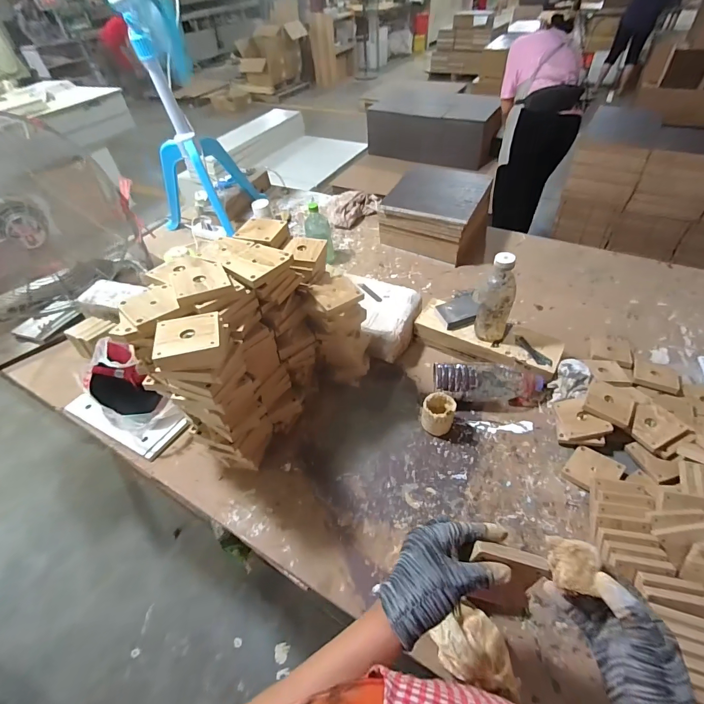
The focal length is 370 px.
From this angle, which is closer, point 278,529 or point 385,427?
point 278,529

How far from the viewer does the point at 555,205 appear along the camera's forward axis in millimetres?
2165

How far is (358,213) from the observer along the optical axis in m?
1.393

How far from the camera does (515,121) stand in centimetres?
185.9

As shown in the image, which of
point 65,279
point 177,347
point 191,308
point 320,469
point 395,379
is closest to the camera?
point 177,347

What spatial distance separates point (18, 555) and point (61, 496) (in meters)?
0.236

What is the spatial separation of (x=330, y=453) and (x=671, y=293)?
107.3cm

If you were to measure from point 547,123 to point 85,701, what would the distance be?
2905mm

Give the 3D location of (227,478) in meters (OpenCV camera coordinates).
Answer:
(-0.248, 0.253, 0.735)

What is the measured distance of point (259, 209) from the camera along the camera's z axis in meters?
1.310

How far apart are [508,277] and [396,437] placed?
1.336ft

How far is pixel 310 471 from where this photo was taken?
74.3 cm

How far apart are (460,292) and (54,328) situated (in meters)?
1.174

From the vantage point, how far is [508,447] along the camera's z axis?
30.50 inches

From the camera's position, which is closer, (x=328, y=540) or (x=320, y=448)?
(x=328, y=540)

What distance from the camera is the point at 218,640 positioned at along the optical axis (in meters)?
1.224

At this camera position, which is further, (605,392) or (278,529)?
(605,392)

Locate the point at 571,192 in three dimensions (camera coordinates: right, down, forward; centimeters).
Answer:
(111.3, -81.2, 187.3)

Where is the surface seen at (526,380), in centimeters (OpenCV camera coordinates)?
(39.1, 6.4, 82.6)

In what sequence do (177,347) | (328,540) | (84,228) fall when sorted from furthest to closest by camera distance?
(84,228) > (328,540) > (177,347)

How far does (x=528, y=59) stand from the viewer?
1942mm

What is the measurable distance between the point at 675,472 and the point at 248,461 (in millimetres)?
788

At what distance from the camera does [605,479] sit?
0.667 metres
